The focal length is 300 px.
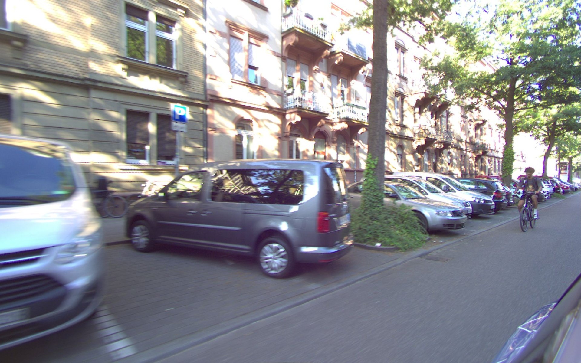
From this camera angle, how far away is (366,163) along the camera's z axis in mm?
7747

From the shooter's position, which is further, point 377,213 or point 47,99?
point 47,99

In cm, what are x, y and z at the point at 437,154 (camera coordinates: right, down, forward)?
(1438, -219, 2856)

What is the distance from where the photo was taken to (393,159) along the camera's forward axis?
2216 centimetres

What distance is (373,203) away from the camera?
7569 mm

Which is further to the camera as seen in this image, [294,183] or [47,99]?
[47,99]

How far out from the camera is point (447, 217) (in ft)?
26.0

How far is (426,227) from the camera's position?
26.4 ft

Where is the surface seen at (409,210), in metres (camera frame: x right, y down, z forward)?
(3.02, 0.76, 7.41)

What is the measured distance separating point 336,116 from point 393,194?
9.33 meters

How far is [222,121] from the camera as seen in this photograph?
12.5 metres

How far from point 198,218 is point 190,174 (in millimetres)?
857

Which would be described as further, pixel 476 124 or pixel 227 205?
pixel 476 124

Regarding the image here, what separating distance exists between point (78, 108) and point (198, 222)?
6886 mm

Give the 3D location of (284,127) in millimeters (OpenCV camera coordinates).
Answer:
(-82, -2405, 14946)

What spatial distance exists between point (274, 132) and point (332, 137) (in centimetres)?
451

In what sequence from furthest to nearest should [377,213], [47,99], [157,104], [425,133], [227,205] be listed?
1. [425,133]
2. [157,104]
3. [47,99]
4. [377,213]
5. [227,205]

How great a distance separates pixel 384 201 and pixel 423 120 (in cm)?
2150

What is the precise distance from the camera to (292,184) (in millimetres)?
4764

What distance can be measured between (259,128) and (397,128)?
43.0ft

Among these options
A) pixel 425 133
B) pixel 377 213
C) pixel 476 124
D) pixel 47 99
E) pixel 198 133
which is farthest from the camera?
pixel 476 124

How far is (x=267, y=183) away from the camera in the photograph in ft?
19.7

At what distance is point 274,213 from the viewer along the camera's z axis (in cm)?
466
